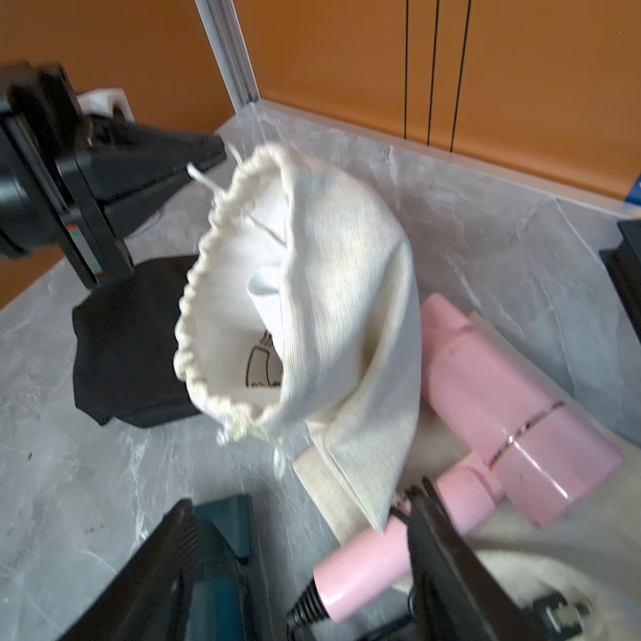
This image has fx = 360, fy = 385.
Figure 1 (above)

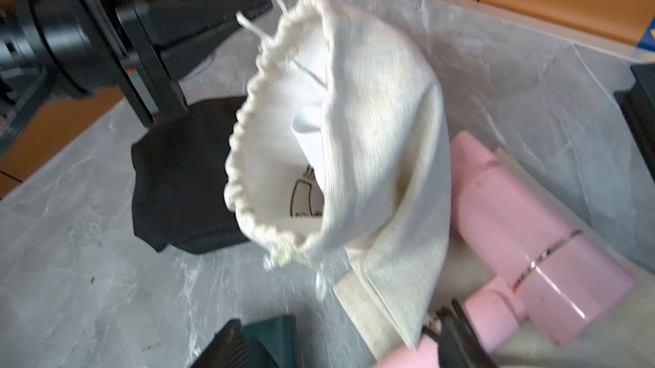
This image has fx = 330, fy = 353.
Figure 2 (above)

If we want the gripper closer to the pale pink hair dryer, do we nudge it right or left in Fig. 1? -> right
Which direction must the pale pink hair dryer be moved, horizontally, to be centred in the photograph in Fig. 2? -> left
